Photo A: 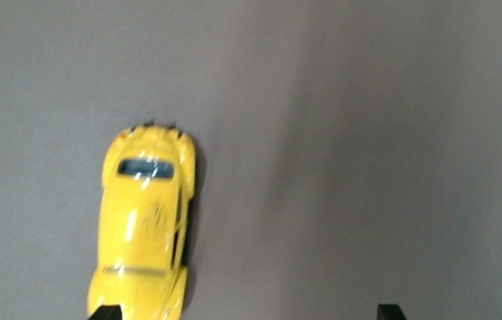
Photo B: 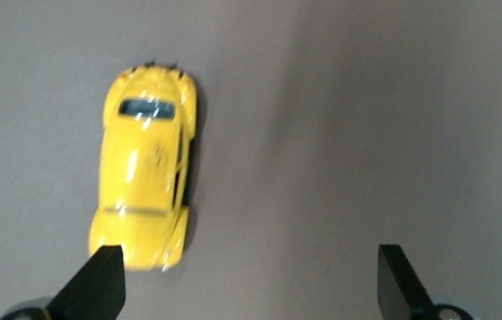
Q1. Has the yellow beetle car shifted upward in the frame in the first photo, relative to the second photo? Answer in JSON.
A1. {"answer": "no"}

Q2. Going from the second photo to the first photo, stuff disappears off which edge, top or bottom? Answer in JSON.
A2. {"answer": "bottom"}

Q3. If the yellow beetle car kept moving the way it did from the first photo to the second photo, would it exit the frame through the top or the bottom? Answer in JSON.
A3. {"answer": "the top"}

